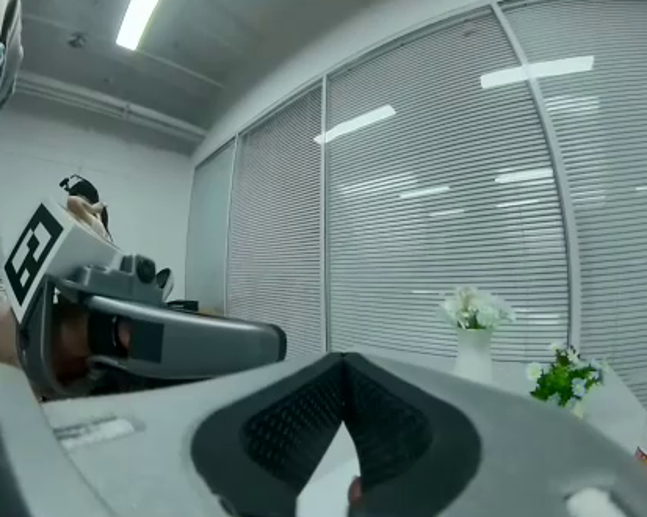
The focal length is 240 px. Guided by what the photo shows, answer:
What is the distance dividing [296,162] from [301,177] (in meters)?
0.144

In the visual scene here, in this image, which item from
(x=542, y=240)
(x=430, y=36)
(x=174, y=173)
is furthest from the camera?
(x=174, y=173)

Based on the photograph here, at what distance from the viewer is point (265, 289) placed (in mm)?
1651

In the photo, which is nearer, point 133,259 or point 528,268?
point 133,259

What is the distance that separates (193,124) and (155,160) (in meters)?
0.723

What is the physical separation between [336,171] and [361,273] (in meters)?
0.598

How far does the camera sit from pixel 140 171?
8.225 ft

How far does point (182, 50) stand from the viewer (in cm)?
211.8

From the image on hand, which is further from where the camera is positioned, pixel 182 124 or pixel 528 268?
pixel 182 124

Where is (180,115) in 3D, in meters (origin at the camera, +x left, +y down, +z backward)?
(2.014, -1.911, -2.684)

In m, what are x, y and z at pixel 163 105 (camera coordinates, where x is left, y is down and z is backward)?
(2.202, -1.974, -2.502)

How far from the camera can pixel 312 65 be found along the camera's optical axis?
58.40 inches

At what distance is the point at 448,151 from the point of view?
0.878m

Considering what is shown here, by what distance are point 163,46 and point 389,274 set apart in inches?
143.44

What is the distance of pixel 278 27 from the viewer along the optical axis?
192.7cm

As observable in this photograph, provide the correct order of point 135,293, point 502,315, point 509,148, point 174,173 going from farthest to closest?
point 174,173, point 509,148, point 502,315, point 135,293

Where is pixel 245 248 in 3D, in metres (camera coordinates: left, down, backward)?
(0.624, -0.075, -1.851)

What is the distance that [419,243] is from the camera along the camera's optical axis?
96.6cm

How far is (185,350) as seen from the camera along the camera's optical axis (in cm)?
10.6

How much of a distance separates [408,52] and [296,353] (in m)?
1.905

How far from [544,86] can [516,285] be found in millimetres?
841

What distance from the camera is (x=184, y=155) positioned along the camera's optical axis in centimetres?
290.0

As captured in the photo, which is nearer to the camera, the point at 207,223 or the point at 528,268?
the point at 528,268
